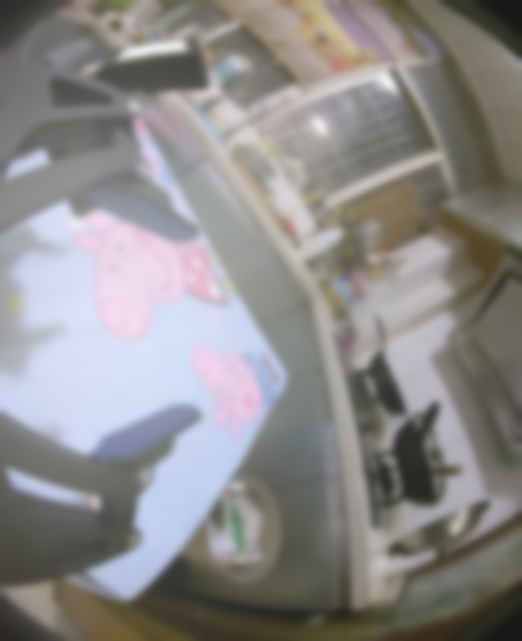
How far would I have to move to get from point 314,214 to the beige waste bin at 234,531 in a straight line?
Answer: 152.1 cm
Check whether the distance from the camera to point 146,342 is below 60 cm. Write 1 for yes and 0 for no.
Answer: 1
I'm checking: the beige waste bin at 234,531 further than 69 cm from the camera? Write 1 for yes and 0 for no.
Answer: 0
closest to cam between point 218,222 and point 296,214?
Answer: point 218,222
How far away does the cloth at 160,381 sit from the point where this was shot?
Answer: 30.6 cm
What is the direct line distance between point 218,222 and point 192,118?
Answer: 44.2 cm
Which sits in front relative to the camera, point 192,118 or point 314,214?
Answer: point 192,118
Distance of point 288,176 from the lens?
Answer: 122.7 cm
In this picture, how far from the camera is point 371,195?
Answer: 133.9 cm
